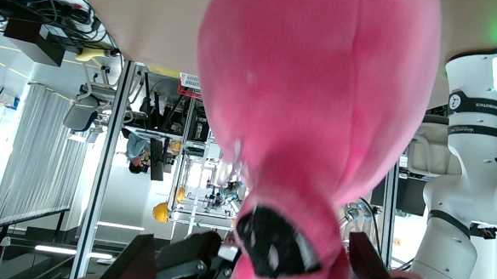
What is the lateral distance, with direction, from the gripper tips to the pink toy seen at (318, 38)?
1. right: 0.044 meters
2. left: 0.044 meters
1
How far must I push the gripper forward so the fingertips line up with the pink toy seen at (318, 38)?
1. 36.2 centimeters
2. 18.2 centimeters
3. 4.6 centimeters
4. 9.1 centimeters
4
